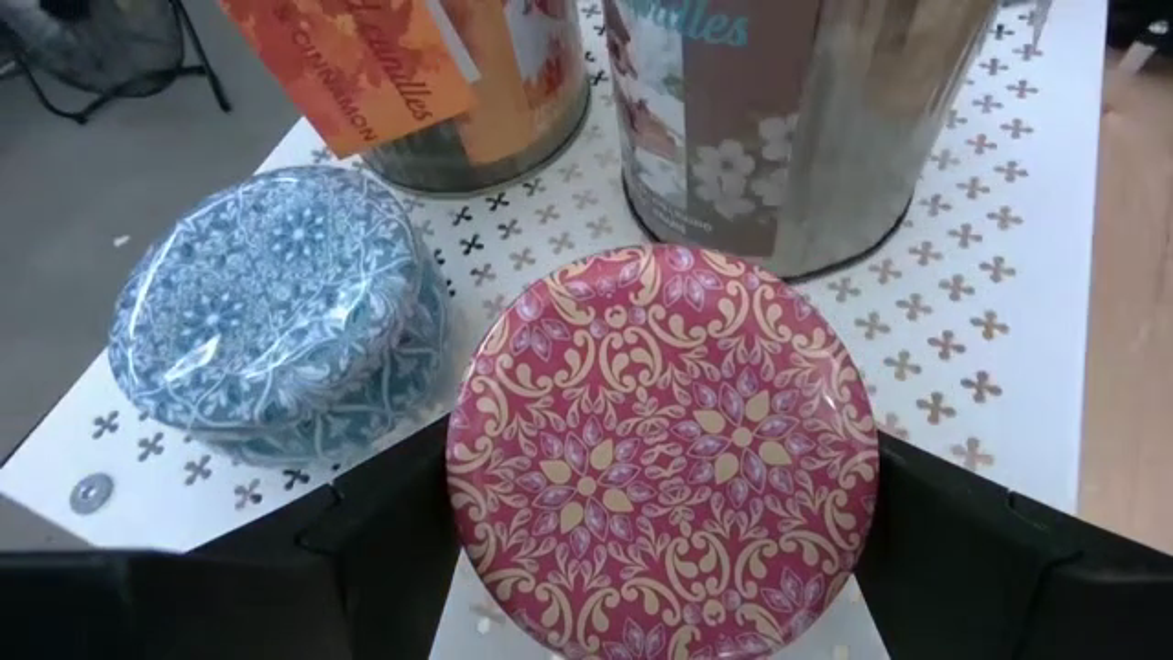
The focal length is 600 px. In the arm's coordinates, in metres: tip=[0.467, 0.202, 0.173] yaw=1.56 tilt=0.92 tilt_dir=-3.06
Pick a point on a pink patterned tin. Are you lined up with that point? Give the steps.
Pink patterned tin: pixel (666, 437)
Going straight down, the gripper lands at: (646, 440)
Offset right in the picture ≈ 0.003 m
Offset up in the picture ≈ -0.009 m
Picture right, in the arm's axes = (cos(yaw), sin(yaw)) = (cos(1.56), sin(1.56)) = (0.011, 1.000)
Picture up, in the arm's axes = (-sin(yaw), cos(yaw)) = (-1.000, 0.011)
Move = offset right × picture right + offset up × picture up = 0.003 × (0.011, 1.000) + (-0.009) × (-1.000, 0.011) = (0.009, 0.003) m
Goal = tip + move = (0.467, 0.202) + (0.009, 0.003) = (0.476, 0.205) m
Distance to move = √(0.009² + 0.003²) = 0.009 m
Lined up (within 0.02 m)? 0.009 < 0.02, so yes
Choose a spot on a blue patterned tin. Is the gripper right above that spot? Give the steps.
Blue patterned tin: pixel (275, 316)
Going straight down, the gripper lands at: (646, 440)
Offset right in the picture ≈ -0.067 m
Offset up in the picture ≈ 0.019 m
Picture right, in the arm's axes = (cos(yaw), sin(yaw)) = (cos(1.56), sin(1.56)) = (0.011, 1.000)
Picture up, in the arm's axes = (-sin(yaw), cos(yaw)) = (-1.000, 0.011)
Move = offset right × picture right + offset up × picture up = -0.067 × (0.011, 1.000) + 0.019 × (-1.000, 0.011) = (-0.020, -0.067) m
Goal = tip + move = (0.467, 0.202) + (-0.020, -0.067) = (0.447, 0.135) m
Distance to move = √((-0.020)² + (-0.067)²) = 0.070 m
Lined up (within 0.02 m)? 0.070 ≥ 0.02, so no
